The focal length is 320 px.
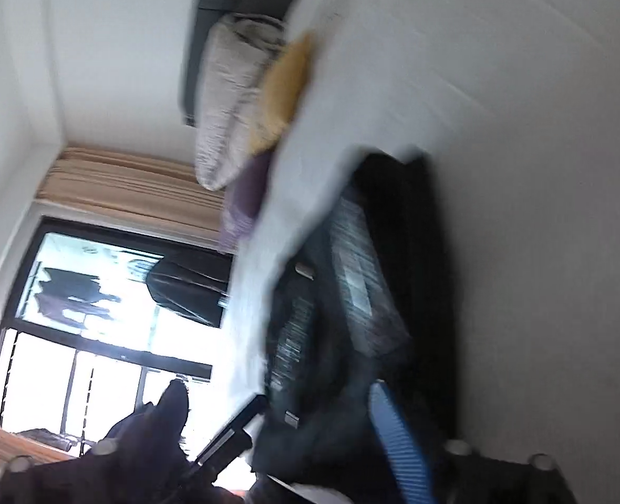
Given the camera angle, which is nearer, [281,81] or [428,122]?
[428,122]

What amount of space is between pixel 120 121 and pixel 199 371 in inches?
92.08

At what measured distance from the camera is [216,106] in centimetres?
151.9

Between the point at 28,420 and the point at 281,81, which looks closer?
the point at 281,81

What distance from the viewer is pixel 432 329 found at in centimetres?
15.2

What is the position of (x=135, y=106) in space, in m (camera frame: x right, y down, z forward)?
(-1.410, -1.279, 2.226)

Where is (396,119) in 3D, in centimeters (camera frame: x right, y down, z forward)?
(8.6, -13.2, 29.1)

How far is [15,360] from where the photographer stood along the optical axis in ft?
6.577

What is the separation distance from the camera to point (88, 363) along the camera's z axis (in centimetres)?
248.2

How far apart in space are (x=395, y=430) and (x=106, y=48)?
2727mm

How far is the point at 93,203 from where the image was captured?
2337 millimetres

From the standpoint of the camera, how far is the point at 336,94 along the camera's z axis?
547 mm

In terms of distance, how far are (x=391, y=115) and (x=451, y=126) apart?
118 millimetres

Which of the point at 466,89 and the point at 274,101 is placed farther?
the point at 274,101

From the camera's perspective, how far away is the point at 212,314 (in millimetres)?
2253

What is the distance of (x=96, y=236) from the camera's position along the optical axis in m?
2.563

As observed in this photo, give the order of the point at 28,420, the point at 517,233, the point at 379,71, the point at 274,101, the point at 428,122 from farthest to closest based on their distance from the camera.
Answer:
1. the point at 28,420
2. the point at 274,101
3. the point at 379,71
4. the point at 428,122
5. the point at 517,233

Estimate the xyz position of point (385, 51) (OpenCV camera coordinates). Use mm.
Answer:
(104, -266, 357)

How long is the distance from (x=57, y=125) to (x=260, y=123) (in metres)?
2.535

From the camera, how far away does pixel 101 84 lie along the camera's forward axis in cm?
195.5

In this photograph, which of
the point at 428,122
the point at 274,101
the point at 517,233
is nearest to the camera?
the point at 517,233

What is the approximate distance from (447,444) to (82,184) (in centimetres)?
316.8

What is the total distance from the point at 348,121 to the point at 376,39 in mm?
146
